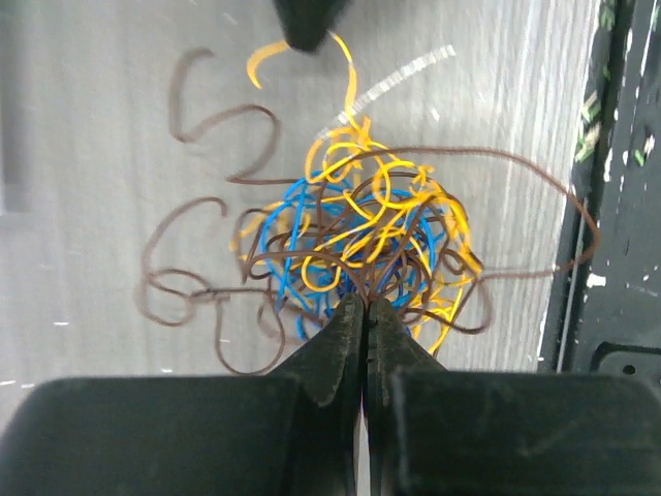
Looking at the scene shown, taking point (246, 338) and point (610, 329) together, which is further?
point (246, 338)

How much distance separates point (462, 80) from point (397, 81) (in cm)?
3.1

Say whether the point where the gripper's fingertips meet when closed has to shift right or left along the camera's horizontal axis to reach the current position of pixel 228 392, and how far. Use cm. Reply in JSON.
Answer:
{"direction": "left", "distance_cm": 1.9}

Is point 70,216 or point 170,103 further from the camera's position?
point 70,216

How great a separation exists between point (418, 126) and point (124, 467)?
0.691ft

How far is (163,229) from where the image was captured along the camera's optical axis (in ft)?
0.863

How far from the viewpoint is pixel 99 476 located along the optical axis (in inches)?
1.25

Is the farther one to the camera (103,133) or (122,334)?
(122,334)

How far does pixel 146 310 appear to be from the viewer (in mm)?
278

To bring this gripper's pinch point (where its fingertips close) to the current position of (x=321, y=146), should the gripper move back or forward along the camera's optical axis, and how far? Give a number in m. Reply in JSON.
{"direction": "forward", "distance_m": 0.084}

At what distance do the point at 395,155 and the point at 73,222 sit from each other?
19.2 centimetres

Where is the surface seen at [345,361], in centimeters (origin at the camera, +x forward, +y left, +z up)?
(9.1, -0.3, -2.3)

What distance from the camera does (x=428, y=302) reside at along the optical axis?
229 mm

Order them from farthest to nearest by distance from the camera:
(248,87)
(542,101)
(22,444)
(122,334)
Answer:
(122,334) → (248,87) → (542,101) → (22,444)

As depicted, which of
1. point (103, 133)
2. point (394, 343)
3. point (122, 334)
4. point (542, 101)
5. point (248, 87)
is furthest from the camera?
point (122, 334)

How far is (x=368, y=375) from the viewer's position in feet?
0.282

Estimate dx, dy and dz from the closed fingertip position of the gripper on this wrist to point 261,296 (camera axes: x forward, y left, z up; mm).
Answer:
(110, 50, -9)

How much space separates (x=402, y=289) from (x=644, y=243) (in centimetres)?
12.2

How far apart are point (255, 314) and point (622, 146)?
21.1cm

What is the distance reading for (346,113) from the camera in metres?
0.226

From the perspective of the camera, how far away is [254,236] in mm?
252

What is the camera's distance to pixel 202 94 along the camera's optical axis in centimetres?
24.0

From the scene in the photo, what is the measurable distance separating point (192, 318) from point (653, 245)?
0.830ft

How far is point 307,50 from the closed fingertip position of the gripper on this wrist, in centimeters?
10.1

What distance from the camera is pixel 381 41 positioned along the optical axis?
215mm

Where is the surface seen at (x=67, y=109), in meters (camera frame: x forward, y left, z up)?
(0.259, 0.144, 0.077)

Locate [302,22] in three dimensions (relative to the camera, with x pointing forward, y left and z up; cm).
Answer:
(16.3, 1.0, 8.2)
